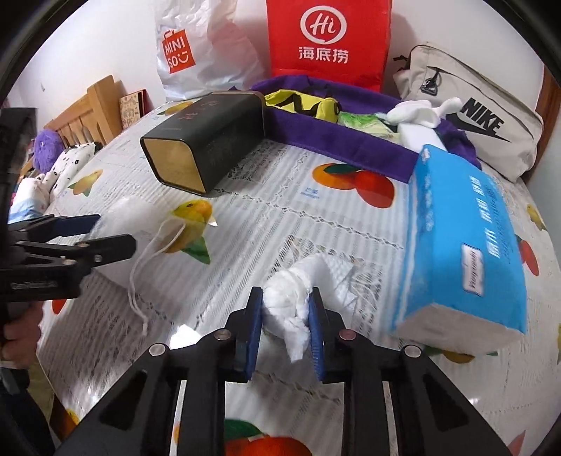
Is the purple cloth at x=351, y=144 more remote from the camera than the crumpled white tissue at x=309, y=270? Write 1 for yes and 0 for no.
1
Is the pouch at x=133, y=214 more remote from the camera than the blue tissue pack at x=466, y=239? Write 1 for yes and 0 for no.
1
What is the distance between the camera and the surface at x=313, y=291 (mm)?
114
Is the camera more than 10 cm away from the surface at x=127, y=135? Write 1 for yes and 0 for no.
1
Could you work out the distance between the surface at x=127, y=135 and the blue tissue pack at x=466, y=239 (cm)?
50.7
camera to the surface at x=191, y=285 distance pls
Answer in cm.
13.7
